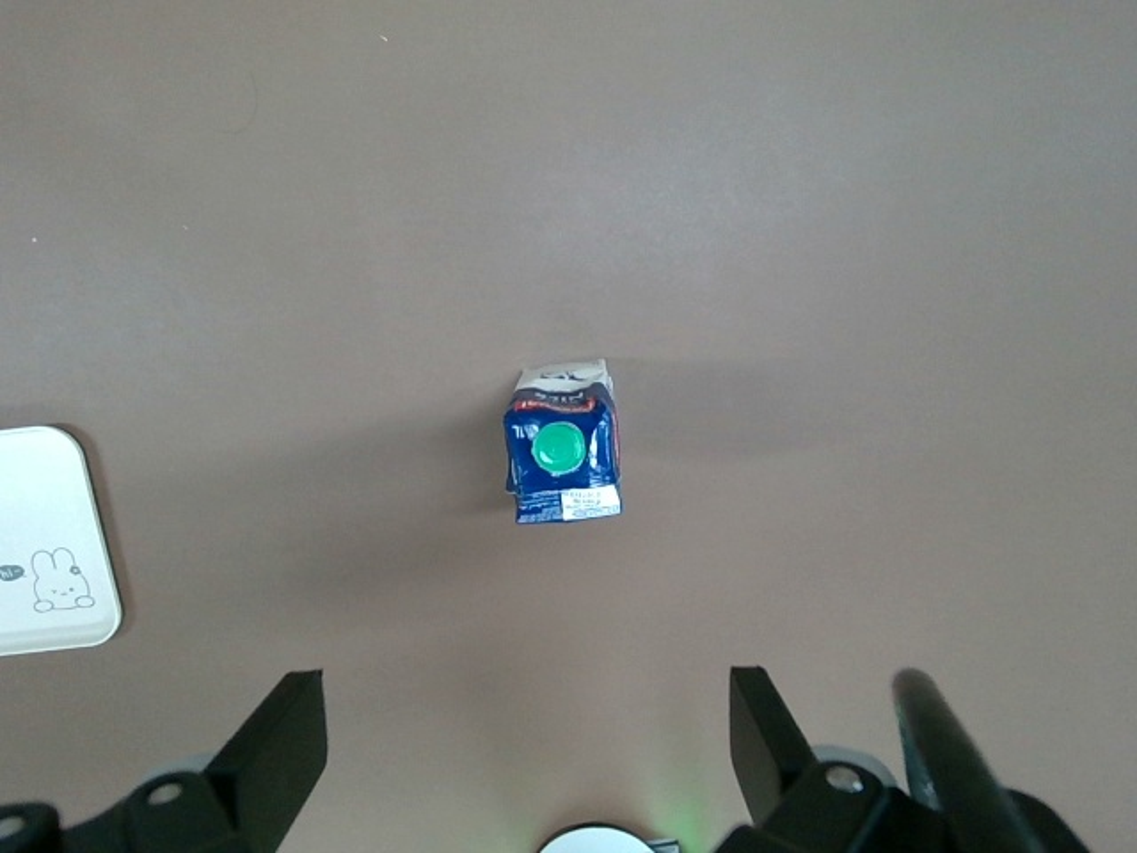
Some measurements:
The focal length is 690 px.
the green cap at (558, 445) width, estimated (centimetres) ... 3.3
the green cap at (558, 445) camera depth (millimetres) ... 430
